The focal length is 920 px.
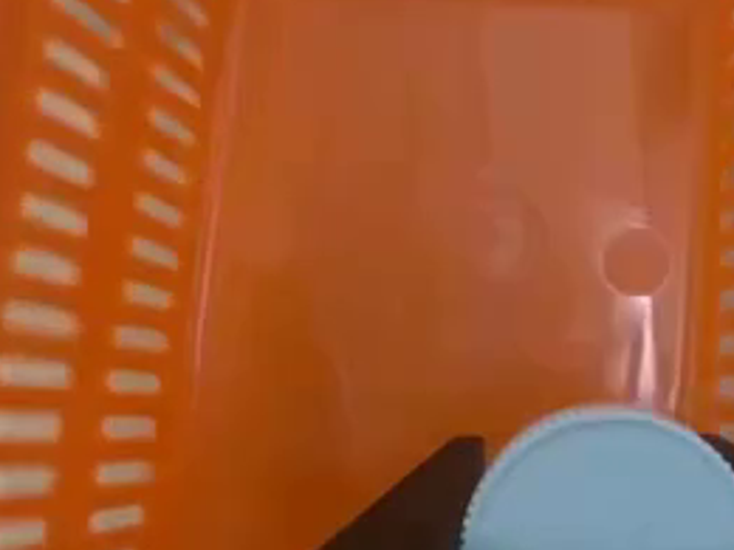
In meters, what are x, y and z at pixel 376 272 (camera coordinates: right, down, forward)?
(0.002, 0.000, 0.160)

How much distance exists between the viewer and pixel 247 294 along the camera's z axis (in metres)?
0.162

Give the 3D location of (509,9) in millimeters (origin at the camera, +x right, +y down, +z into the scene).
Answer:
(26, -47, 164)

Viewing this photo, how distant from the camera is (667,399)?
0.489ft

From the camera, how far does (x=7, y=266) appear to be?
0.395 ft

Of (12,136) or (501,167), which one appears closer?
(12,136)

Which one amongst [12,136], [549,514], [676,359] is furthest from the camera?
[676,359]

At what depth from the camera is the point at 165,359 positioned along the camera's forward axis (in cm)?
15.6

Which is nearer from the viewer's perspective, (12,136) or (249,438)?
(12,136)

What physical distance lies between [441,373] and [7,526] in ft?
0.226

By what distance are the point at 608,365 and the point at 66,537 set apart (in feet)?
0.287

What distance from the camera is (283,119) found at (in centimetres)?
16.7

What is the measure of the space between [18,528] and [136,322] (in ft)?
0.120

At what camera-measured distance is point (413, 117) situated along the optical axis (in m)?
0.164

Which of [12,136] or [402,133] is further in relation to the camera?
[402,133]

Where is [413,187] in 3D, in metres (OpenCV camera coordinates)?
(0.009, -0.015, 0.162)

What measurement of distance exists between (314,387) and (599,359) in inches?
1.92

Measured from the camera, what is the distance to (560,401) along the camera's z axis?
0.498 feet

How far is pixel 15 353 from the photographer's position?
0.122 metres

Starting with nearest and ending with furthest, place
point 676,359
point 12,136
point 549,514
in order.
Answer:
point 549,514
point 12,136
point 676,359

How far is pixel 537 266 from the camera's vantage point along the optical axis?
157 mm

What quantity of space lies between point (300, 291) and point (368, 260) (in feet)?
0.042

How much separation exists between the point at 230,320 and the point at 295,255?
1.6 centimetres
